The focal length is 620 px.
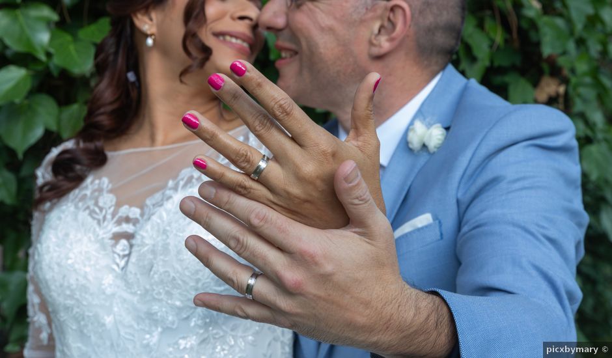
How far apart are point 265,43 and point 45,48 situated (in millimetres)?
903

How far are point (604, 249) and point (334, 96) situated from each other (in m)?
2.53

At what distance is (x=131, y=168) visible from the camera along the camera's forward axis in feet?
7.76

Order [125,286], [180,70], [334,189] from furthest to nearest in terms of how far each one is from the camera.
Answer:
[180,70] > [125,286] > [334,189]

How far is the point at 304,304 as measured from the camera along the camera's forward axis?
1.18m

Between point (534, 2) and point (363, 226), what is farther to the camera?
point (534, 2)

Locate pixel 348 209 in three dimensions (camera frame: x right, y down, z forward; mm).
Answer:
(81, 57, 1166)

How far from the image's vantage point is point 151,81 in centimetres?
249

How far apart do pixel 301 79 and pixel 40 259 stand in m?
1.17

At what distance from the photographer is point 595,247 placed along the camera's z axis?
12.8 ft

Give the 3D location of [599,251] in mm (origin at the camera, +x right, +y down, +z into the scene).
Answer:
(1893, 468, 3963)

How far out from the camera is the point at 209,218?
1246 millimetres

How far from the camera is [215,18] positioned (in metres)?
2.29

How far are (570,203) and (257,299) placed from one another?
1.00 metres

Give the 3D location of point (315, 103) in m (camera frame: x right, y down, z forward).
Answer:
(0.04, -0.29, 2.41)

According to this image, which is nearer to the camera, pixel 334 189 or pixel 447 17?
pixel 334 189

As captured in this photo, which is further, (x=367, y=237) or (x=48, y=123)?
(x=48, y=123)

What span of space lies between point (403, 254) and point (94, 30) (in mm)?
1583

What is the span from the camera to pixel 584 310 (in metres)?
3.79

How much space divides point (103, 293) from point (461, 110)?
4.39 feet

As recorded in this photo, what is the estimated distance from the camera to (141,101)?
8.58 ft

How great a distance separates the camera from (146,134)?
2.50 metres

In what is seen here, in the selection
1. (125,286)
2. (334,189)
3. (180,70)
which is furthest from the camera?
(180,70)
